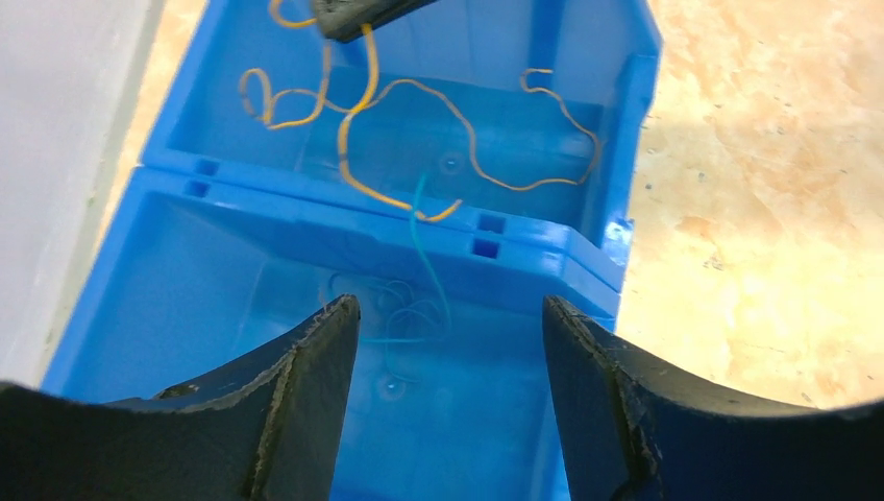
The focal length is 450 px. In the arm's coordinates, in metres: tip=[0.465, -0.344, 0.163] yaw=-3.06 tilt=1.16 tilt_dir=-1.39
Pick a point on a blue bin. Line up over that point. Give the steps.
Blue bin: pixel (228, 258)
Where the gripper would land: (495, 341)
Error right in the picture ≈ -0.155 m
Error up in the picture ≈ 0.047 m
Picture right, in the arm's axes = (cos(yaw), sin(yaw)) = (cos(-3.06), sin(-3.06)) = (-0.997, -0.082)
Picture up, in the arm's axes = (-sin(yaw), cos(yaw)) = (0.082, -0.997)
Move = error right × picture right + error up × picture up = -0.155 × (-0.997, -0.082) + 0.047 × (0.082, -0.997) = (0.158, -0.034) m
Goal = tip + move = (0.465, -0.344) + (0.158, -0.034) = (0.623, -0.378) m
Length of the move = √(0.158² + (-0.034)²) = 0.162 m
Lined up before the move (within 0.02 m)? 0.162 ≥ 0.02, so no
